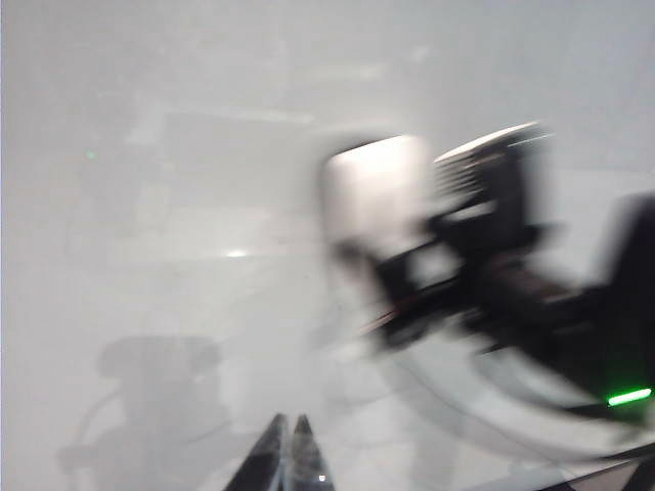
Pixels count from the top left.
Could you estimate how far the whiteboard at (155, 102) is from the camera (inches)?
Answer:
16.6 inches, roughly.
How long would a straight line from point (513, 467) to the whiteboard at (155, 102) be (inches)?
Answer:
Estimated: 24.6 inches.
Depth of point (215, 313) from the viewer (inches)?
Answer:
Around 16.6 inches.
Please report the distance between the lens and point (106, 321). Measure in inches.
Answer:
Close to 16.0 inches.
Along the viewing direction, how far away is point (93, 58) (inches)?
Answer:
Estimated at 15.9 inches.
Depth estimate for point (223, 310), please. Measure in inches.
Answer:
It's about 16.7 inches away.
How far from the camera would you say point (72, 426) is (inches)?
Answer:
About 14.9 inches from the camera.
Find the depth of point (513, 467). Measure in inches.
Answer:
I'd say 24.9 inches.
